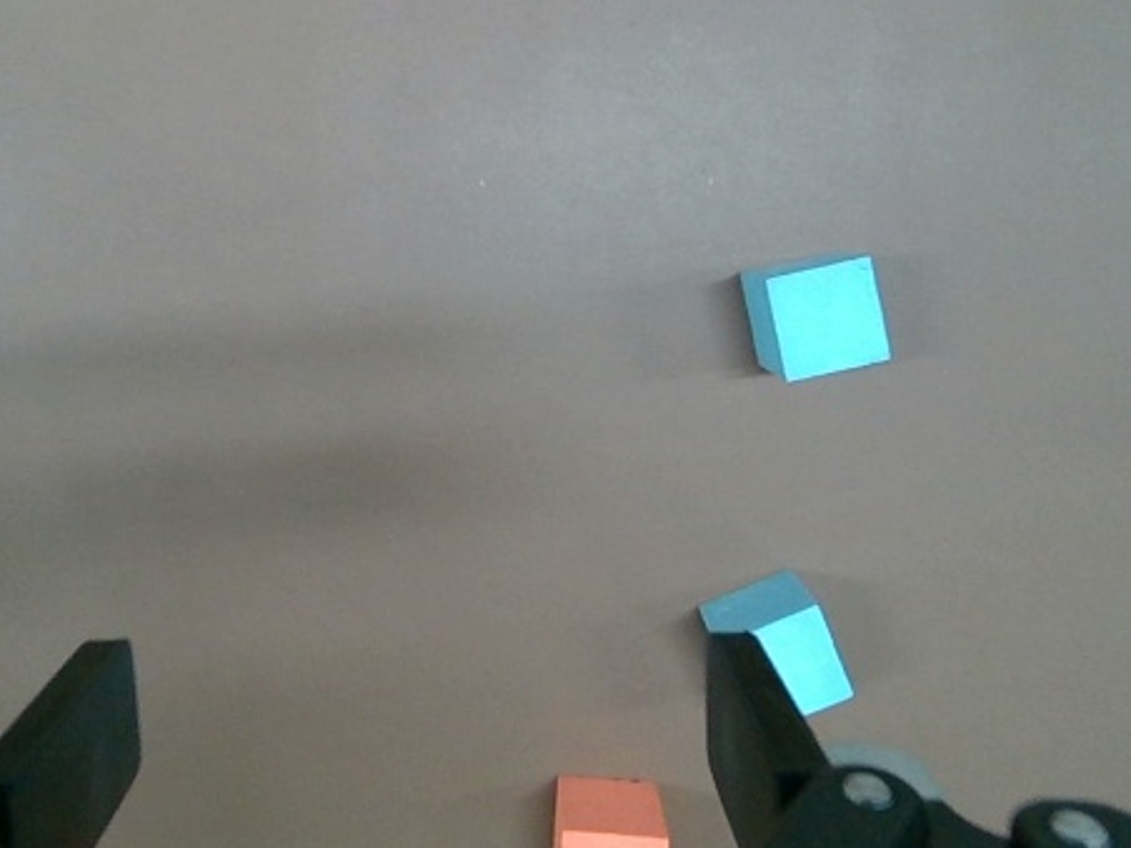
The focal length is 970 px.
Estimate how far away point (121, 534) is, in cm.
60.0
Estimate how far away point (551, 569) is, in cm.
59.9
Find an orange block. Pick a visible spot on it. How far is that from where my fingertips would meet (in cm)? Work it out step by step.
Where the fingertips would meet: pixel (424, 647), depth ≈ 16.4 cm
Orange block: pixel (614, 841), depth ≈ 55.0 cm
Forward = object depth - fingertip depth = 55.0 - 16.4 = 38.6 cm
Right of the fingertips ≈ 8.3 cm
Down from the fingertips ≈ 25.4 cm
Distance = √(forward² + right² + down²) = √(38.6² + 8.3² + 25.4²) = 46.9 cm
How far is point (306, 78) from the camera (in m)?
0.579
